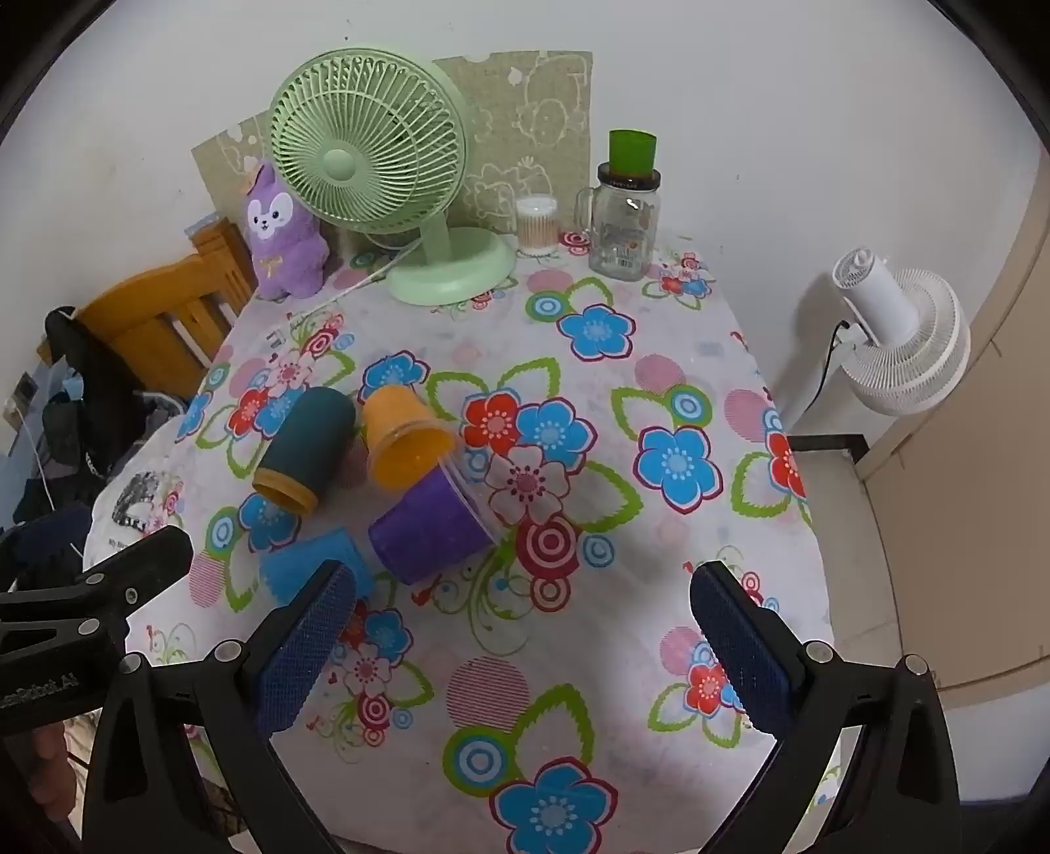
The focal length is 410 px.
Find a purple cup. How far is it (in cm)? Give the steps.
Pixel: (432, 529)
Opposite edges: (406, 492), (446, 566)
Size in pixels = sqrt((446 - 406)^2 + (566 - 492)^2) = 84 px
Actual size: about 5.7 cm
Distance from the camera = focal length * actual size / size in pixels = 410 * 5.7 / 84 = 27.8 cm
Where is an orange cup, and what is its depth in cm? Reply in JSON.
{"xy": [399, 460], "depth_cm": 32.5}
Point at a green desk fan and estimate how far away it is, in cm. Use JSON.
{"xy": [369, 140], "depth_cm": 24.5}
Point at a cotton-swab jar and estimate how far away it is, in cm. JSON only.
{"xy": [537, 226], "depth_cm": 46.8}
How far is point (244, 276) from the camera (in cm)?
51.7
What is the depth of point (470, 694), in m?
0.24
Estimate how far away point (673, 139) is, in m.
0.41
